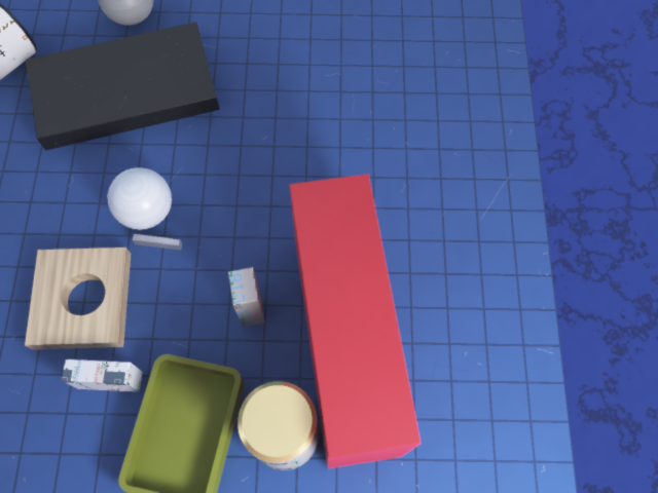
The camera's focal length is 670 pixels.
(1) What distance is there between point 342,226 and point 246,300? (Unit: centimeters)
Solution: 12.1
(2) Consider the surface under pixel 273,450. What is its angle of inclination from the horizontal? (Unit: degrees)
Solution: 0
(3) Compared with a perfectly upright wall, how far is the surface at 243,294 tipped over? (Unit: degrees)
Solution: 90
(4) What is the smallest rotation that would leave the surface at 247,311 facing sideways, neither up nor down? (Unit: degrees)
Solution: 0
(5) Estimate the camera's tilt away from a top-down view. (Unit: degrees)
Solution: 22
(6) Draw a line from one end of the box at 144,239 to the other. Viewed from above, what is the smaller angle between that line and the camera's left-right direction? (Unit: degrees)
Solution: 8
